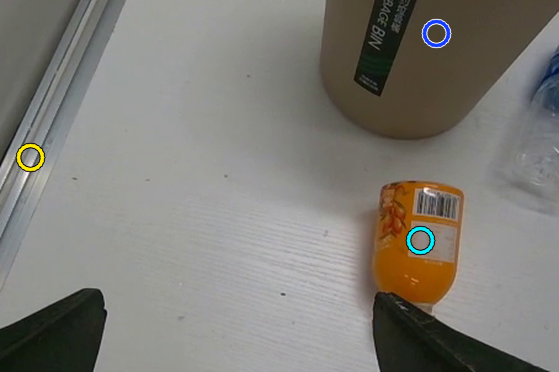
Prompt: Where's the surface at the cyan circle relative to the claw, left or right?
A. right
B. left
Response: A.

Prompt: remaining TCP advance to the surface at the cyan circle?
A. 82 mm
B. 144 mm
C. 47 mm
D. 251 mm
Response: B.

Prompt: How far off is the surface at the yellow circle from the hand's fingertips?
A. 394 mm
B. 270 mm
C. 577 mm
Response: A.

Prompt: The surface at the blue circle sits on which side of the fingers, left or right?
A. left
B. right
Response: B.

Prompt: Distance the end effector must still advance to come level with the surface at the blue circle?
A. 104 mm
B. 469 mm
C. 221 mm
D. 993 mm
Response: C.

